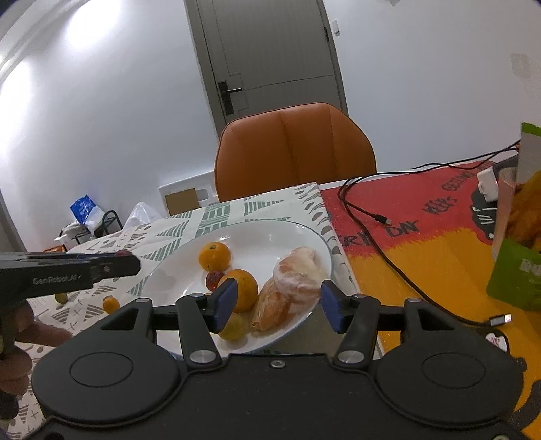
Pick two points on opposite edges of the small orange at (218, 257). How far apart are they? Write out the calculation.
Actual size: about 3.9 cm
Endpoints: (198, 257), (230, 257)
Apparent size = 230 - 198 = 32 px
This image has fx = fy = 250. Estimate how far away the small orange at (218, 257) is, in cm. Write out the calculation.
Distance = focal length * actual size / apparent size = 250 * 3.9 / 32 = 30.5 cm
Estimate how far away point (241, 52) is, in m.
1.336
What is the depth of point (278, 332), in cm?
17.8
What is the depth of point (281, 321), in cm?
20.1
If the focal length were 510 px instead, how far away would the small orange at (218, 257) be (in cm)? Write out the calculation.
Distance = focal length * actual size / apparent size = 510 * 3.9 / 32 = 62.2 cm
